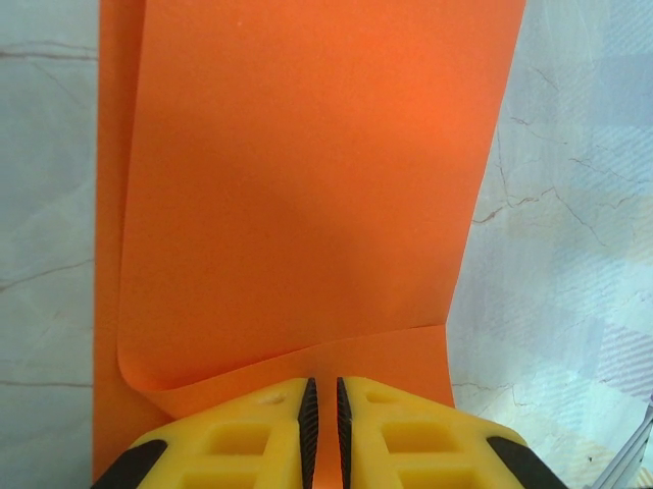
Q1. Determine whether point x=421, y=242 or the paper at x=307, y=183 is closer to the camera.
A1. paper at x=307, y=183

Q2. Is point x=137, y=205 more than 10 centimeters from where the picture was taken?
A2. nope

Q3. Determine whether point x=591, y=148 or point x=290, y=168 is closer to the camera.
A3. point x=290, y=168

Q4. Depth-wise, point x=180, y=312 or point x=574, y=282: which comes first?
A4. point x=180, y=312

